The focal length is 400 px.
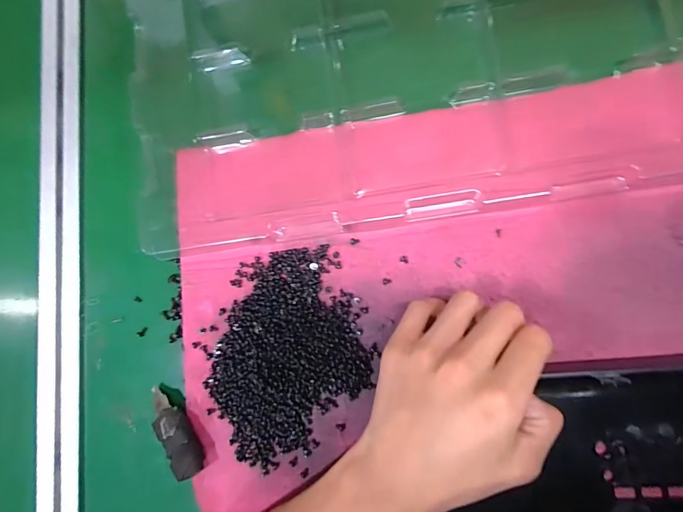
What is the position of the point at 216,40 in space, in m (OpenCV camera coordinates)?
(-0.103, -0.177, 0.324)

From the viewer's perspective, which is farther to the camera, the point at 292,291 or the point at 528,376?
the point at 292,291

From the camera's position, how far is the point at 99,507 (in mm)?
325

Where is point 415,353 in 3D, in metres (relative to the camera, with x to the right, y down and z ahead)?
(0.041, 0.054, 0.220)

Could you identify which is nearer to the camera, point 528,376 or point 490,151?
point 528,376

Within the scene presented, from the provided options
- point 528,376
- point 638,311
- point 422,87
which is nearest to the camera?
point 528,376

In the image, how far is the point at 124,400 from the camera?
0.332 metres

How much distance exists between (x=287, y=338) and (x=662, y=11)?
35.0 cm

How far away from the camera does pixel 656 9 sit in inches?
10.77

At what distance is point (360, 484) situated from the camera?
22.2 cm

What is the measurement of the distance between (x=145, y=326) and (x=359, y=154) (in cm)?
22.8

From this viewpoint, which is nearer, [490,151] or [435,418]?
[435,418]

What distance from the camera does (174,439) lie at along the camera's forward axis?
29.6 cm

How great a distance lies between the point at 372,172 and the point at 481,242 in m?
0.096

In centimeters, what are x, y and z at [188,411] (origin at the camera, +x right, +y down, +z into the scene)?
(-12.0, 12.2, 31.1)

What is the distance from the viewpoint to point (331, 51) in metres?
0.318

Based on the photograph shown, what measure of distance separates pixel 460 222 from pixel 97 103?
336 mm

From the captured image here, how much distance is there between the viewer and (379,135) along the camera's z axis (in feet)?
1.013

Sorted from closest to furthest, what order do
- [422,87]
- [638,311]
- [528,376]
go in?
[528,376] < [638,311] < [422,87]

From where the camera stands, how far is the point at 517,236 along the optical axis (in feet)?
0.931

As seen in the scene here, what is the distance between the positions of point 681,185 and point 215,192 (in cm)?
34.0

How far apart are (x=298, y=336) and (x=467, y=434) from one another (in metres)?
0.138

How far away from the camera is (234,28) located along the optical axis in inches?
12.91
